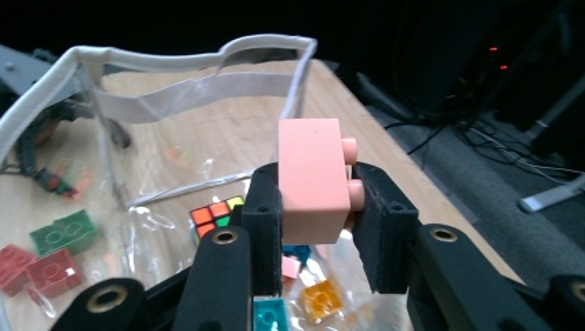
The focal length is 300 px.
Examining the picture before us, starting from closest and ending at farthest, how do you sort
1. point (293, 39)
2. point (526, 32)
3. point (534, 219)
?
point (293, 39) → point (534, 219) → point (526, 32)

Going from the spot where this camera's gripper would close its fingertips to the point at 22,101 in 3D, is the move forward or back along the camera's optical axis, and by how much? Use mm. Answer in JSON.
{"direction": "forward", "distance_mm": 33}

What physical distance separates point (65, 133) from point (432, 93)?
1619mm

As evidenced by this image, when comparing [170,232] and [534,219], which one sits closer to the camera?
[170,232]

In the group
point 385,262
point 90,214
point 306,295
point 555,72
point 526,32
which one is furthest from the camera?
point 555,72

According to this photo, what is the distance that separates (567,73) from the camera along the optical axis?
1.644m

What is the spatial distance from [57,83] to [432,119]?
5.873ft

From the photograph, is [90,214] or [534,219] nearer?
[90,214]

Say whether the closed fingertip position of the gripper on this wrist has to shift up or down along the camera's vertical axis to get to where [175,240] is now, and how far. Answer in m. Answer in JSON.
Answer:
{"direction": "down", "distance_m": 0.073}

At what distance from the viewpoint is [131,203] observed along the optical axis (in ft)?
1.123

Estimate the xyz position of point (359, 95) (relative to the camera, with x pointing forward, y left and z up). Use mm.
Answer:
(1775, -402, 419)

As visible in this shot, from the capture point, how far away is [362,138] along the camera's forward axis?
50.6 cm

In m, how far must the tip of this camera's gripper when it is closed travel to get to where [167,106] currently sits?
0.179

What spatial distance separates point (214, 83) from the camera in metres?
0.266

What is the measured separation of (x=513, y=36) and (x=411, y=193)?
164.3 centimetres

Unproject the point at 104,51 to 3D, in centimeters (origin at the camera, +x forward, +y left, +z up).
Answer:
(17.9, 11.3, 6.9)

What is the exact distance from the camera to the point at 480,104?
145.6 cm

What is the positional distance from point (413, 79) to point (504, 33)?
1.728ft

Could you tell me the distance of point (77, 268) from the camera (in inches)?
11.28

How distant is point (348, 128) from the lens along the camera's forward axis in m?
0.516

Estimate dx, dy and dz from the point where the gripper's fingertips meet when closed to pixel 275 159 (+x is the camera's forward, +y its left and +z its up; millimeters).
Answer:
(323, 33, 19)

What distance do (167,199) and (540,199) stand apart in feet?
5.714

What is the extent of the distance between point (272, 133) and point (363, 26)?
1.263 metres

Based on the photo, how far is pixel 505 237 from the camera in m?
1.289

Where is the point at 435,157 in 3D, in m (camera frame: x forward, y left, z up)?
(1.567, -0.754, 0.045)

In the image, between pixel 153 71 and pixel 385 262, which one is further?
pixel 153 71

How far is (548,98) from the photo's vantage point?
69.02 inches
